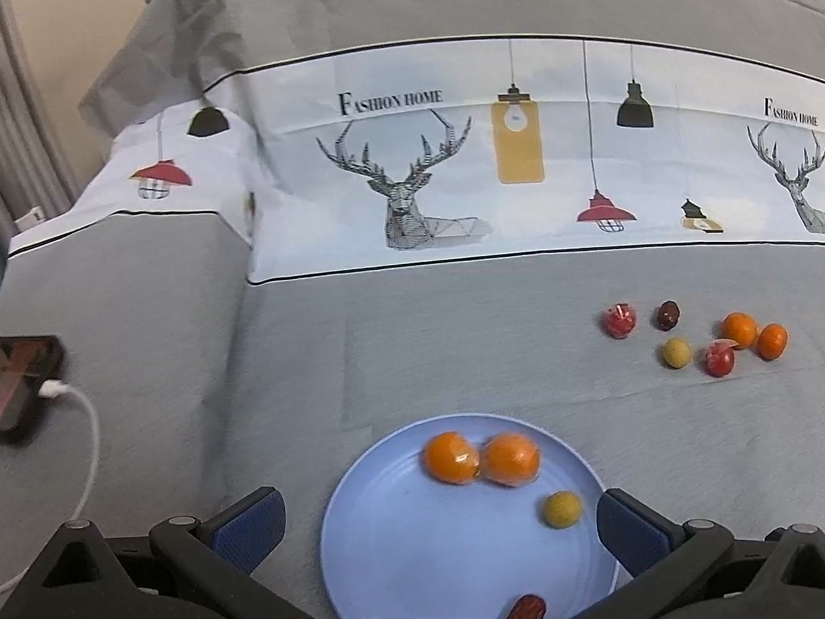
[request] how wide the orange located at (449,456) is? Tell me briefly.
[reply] 41 millimeters or so.
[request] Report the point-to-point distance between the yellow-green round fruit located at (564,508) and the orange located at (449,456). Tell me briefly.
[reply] 89 millimeters or so.
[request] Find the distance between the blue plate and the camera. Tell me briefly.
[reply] Somewhere near 319 millimeters.
